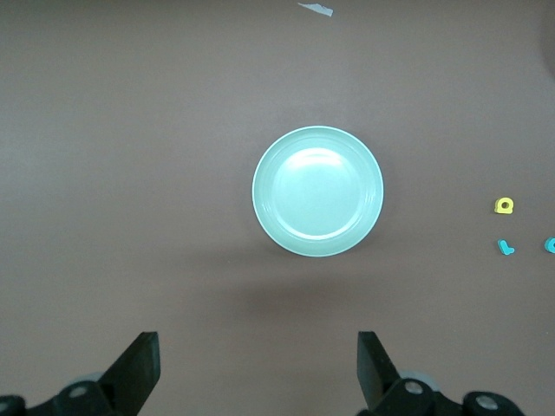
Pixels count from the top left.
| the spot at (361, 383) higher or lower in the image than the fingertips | lower |
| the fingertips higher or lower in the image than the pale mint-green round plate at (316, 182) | lower |
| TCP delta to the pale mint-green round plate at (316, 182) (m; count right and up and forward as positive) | (0.067, 0.076, 0.369) |
